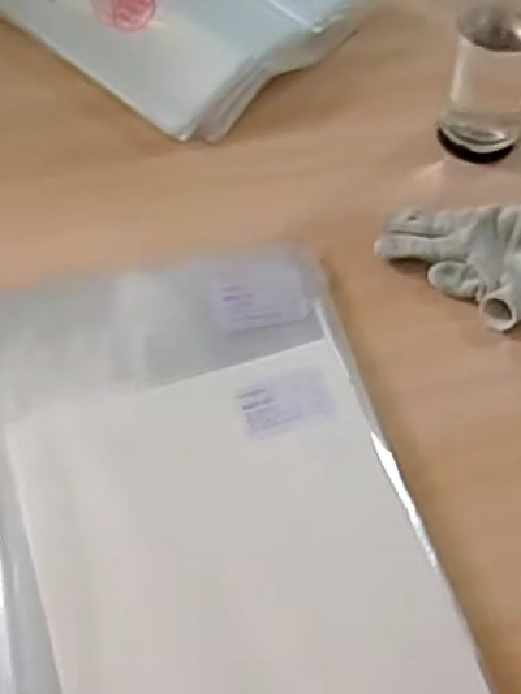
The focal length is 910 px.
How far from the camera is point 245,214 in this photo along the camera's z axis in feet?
2.182

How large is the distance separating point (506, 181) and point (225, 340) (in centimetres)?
26.3

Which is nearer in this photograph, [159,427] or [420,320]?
[159,427]

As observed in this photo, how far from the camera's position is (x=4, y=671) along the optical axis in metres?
0.484

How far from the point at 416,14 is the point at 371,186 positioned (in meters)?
0.183

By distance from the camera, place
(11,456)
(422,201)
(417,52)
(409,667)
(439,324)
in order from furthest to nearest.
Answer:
1. (417,52)
2. (422,201)
3. (439,324)
4. (11,456)
5. (409,667)

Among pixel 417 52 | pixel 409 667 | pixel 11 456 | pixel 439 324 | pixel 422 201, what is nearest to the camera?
pixel 409 667

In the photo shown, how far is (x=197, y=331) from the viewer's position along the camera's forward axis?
23.07 inches

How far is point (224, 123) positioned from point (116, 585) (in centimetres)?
37.4

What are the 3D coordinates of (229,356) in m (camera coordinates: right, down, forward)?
(-0.019, 0.006, 0.582)

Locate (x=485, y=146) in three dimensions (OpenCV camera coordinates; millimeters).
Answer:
(177, -158, 702)

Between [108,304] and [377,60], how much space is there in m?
0.318

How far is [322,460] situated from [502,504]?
11.2 centimetres

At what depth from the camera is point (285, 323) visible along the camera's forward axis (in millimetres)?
601

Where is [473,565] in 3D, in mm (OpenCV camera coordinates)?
(124, 127, 515)

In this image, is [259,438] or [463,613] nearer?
[463,613]

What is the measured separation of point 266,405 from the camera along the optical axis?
569 millimetres

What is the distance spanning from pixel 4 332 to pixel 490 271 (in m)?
0.327

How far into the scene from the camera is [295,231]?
2.145 feet

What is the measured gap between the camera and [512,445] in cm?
55.4

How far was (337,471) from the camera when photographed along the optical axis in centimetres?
54.6

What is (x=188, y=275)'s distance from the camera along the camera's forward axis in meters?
0.610

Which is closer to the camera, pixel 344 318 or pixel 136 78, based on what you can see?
pixel 344 318
